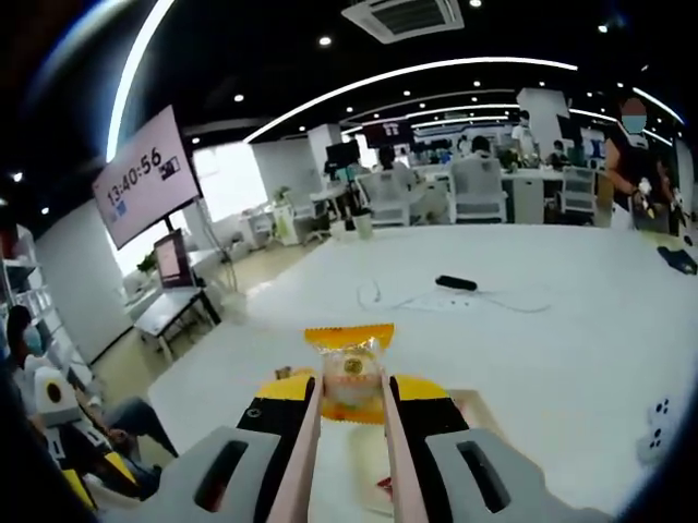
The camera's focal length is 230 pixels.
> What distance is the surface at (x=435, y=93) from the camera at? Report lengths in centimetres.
390.0 centimetres
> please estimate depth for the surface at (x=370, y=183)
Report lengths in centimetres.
210.5 centimetres
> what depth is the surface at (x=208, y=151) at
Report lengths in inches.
151.2 inches
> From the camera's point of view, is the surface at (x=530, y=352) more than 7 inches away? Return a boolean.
true
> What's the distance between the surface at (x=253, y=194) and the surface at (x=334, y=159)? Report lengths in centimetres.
233.1 centimetres
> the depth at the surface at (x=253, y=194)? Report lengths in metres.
4.891 metres
